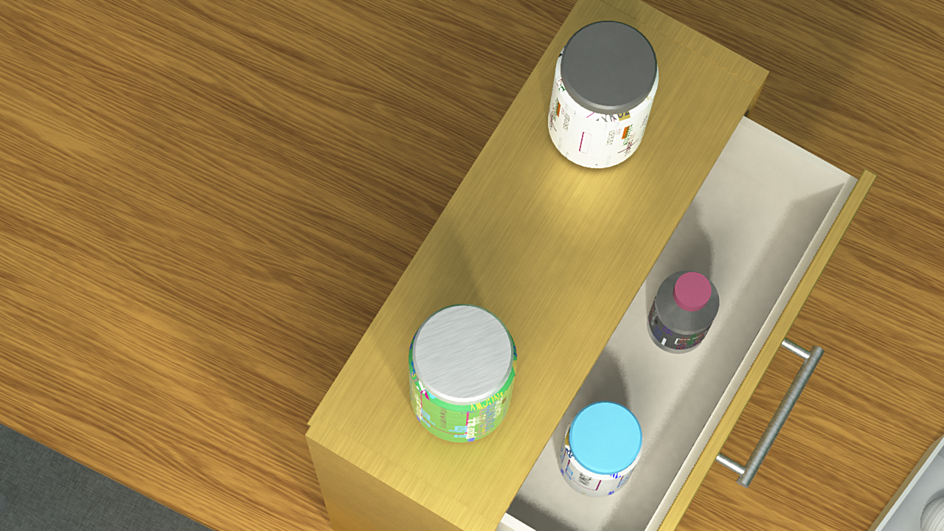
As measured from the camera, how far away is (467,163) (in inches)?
81.35

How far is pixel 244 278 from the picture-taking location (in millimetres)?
2024

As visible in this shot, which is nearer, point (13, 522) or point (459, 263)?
point (459, 263)

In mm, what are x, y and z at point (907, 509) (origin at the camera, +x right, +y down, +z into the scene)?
(438, 245, 1964)

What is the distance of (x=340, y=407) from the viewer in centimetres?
152.7

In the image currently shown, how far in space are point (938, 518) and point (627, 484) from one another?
416 mm

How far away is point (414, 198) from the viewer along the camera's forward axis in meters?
2.05

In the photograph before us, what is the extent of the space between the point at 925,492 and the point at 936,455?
40 mm

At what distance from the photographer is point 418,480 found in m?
1.51

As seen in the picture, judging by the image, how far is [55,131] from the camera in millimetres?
2067

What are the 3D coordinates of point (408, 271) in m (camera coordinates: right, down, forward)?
(-0.050, 0.004, 1.561)

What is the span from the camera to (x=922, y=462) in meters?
1.94

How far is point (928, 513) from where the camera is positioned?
75.67 inches

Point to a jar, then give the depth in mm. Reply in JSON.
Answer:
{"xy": [462, 372], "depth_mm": 1400}

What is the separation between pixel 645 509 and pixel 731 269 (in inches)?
8.94

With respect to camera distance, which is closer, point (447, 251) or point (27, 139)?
point (447, 251)

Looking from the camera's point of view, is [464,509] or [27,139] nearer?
[464,509]

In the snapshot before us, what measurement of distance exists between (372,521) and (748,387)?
38.0 centimetres
